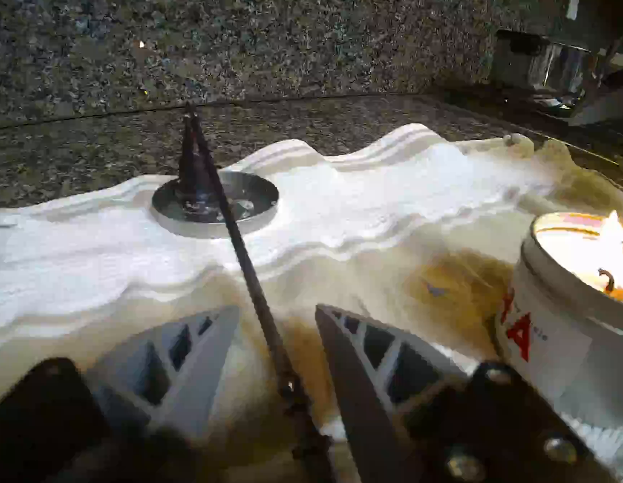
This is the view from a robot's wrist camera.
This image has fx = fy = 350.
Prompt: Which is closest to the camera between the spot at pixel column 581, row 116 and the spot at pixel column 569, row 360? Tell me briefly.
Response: the spot at pixel column 569, row 360

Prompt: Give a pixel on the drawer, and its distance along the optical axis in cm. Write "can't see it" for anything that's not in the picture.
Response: can't see it

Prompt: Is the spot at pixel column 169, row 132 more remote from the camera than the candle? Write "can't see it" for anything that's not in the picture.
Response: yes

